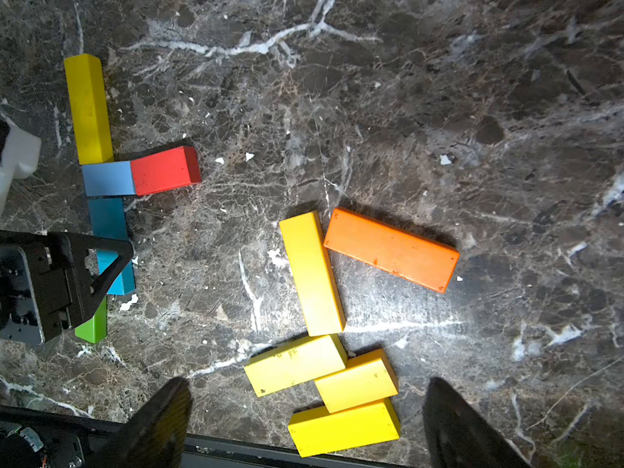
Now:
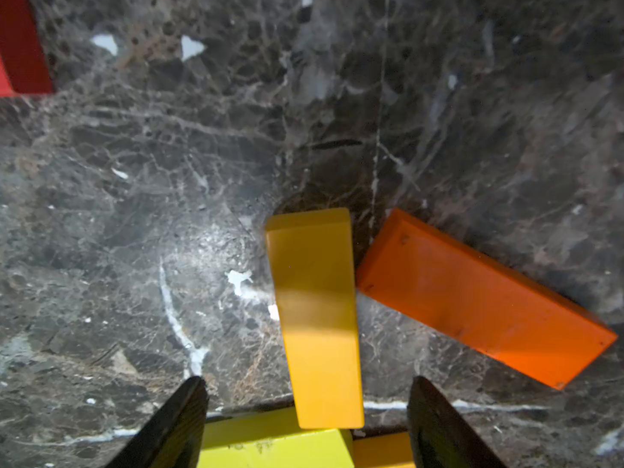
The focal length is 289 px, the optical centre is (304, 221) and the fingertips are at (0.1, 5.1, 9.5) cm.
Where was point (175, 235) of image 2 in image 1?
[245, 235]
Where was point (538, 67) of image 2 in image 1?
[381, 136]
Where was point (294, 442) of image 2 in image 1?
[308, 348]
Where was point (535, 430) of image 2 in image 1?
[462, 342]
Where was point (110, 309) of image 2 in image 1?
[216, 279]
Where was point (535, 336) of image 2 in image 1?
[415, 259]
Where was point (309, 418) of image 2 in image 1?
[314, 330]
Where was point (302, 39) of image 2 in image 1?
[288, 145]
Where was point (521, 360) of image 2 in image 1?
[414, 275]
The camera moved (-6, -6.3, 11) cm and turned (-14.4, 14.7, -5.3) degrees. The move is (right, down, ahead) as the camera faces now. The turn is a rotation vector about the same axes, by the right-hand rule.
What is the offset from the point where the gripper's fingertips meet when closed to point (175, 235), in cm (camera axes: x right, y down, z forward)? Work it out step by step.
In image 1: (245, 235)
Lens distortion: small
With the camera's turn undone = (245, 235) rotated by (14.4, -14.7, 5.3) degrees = (161, 149)
Disparity in y = 149 - 235 = -86 px
Pixels from centre = 149 - 221 = -72 px
Depth = (focal length · move down - pixels from centre · move ahead) / disparity = (289 · (-6.3) - (-72) · 11) / (-86) = (-1820.7 - (-792)) / (-86) = -1028.7 / (-86) = 12.0 cm
Right of the camera = (x - centre x) · depth / focal length = (175 - 304) · 12.0 / 289 = -5.4 cm
Down from the camera = (y - centre y) · depth / focal length = (235 - 221) · 12.0 / 289 = 0.6 cm
Offset = (right, down, depth) - fingertips = (-5.4, 0.6, 12.0) - (0.1, 5.1, 9.5) = (-5.5, -4.5, 2.5) cm
Would the fingertips close on that exact spot? no
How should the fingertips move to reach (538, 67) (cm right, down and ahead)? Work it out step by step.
In image 1: (381, 136)
Lens distortion: small
With the camera's turn undone = (381, 136) rotated by (14.4, -14.7, 5.3) degrees = (320, 59)
Disparity in x = 320 - 538 = -218 px
Pixels from centre = 320 - 304 = 16 px
Depth = (focal length · move right - pixels from centre · move ahead) / disparity = (289 · (-6) - 16 · 11) / (-218) = (-1734 - 176) / (-218) = -1910 / (-218) = 8.8 cm
Right of the camera ≈ 7.1 cm
Down from the camera ≈ -4.4 cm
Offset = (right, down, depth) - fingertips = (7.1, -4.4, 8.8) - (0.1, 5.1, 9.5) = (7.0, -9.5, -0.7) cm
Would the fingertips close on that exact spot? no
